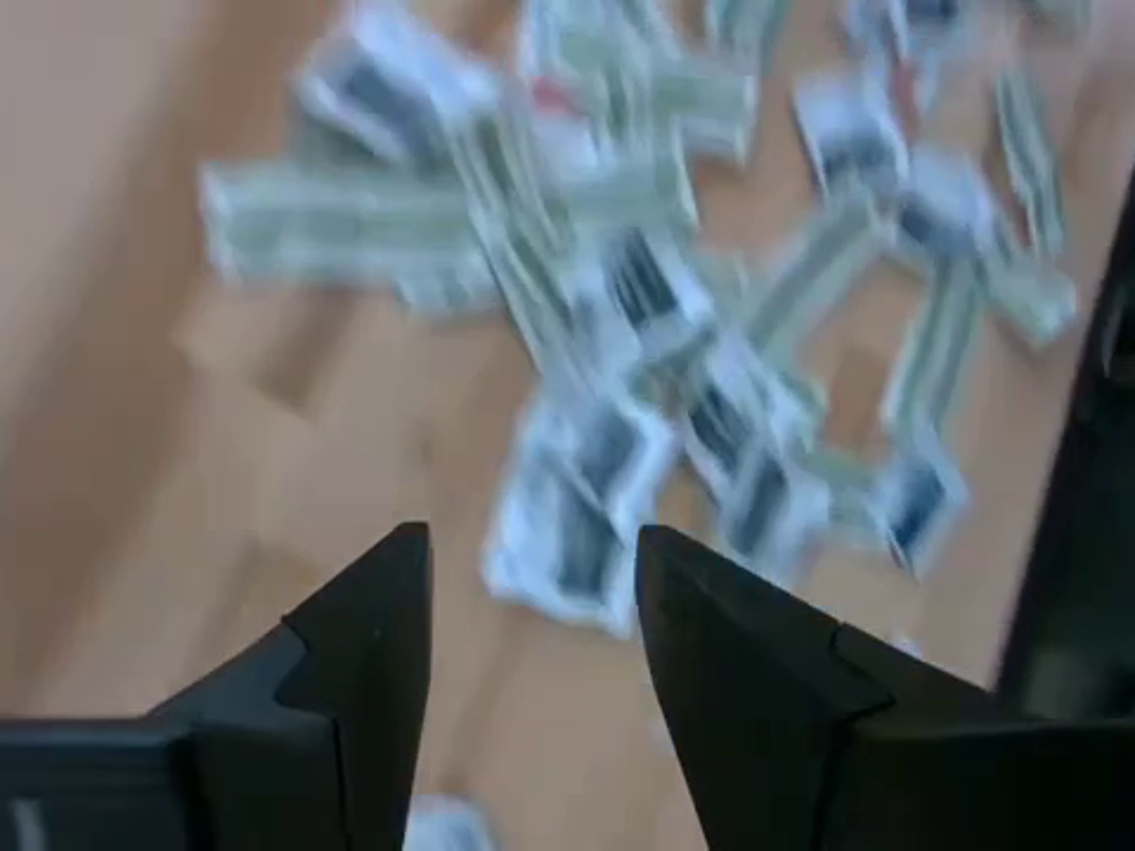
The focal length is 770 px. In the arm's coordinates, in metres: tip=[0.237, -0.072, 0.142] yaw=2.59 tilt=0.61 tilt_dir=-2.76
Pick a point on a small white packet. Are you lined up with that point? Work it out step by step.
Small white packet: at (842, 107)
Going straight down, the gripper lands at: (334, 547)
Gap right in the image ≈ 0.207 m
Gap up in the image ≈ 0.180 m
Image right, in the arm's axes = (cos(yaw), sin(yaw)) = (cos(2.59), sin(2.59)) = (-0.852, 0.524)
Image up, in the arm's axes = (-sin(yaw), cos(yaw)) = (-0.524, -0.852)
Move = gap right × image right + gap up × image up = 0.207 × (-0.852, 0.524) + 0.180 × (-0.524, -0.852) = (-0.271, -0.045) m
New position = tip + move = (0.237, -0.072) + (-0.271, -0.045) = (-0.034, -0.117) m
Distance to move = √((-0.271)² + (-0.045)²) = 0.275 m
Lined up (within 0.02 m)? 0.275 ≥ 0.02, so no
